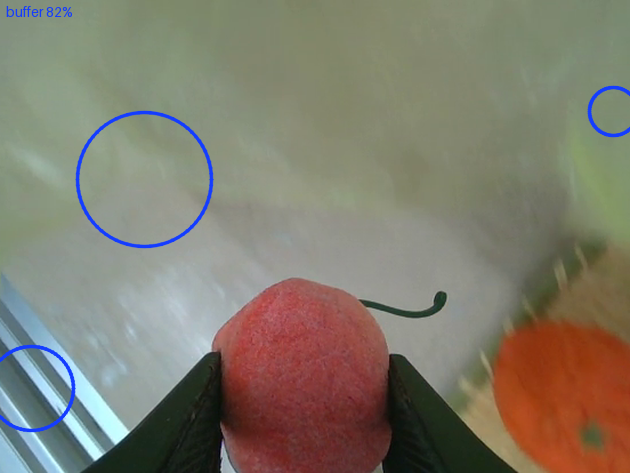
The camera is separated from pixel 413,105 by 239 mm.
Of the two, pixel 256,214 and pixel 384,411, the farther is pixel 256,214.
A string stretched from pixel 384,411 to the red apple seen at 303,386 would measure 17 mm.
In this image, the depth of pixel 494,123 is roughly 231 mm.
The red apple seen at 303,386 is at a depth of 81 mm.
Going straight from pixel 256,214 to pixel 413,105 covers 103 mm.
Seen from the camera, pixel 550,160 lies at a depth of 225 mm.
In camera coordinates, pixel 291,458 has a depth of 81 mm.
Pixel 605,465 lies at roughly 162 mm from the camera.
